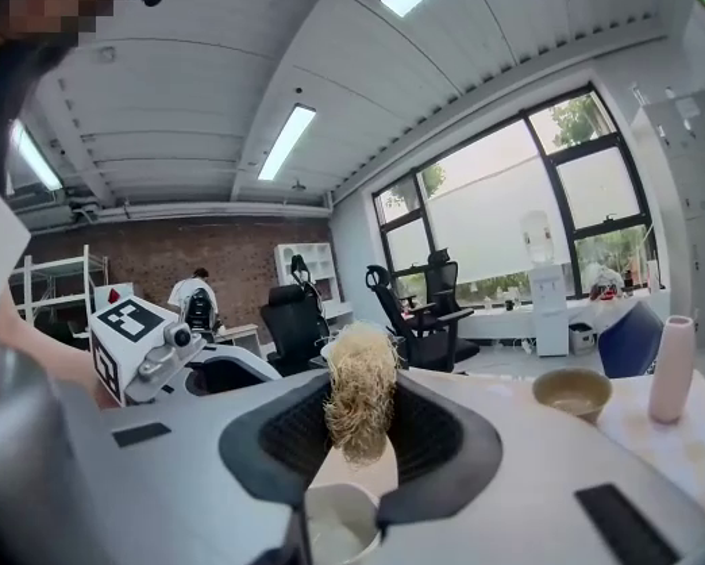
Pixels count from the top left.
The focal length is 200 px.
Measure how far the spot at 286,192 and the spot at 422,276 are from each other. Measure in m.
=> roughly 2.699 meters
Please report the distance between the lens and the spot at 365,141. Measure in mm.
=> roughly 2392 millimeters
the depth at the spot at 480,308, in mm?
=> roughly 2326 millimeters
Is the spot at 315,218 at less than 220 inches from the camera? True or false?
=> true
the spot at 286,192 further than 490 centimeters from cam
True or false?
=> false
